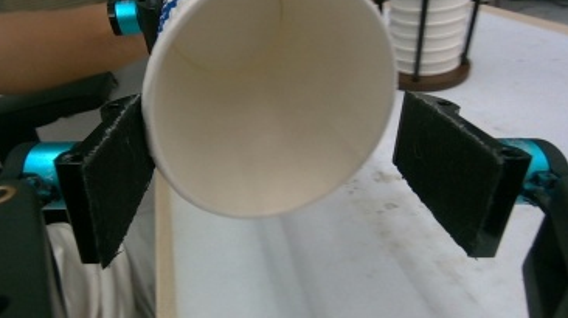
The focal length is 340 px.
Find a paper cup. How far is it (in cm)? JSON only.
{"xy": [269, 82], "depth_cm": 16.2}
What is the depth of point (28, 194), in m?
0.065
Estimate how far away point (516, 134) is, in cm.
28.7
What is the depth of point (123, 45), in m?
0.368
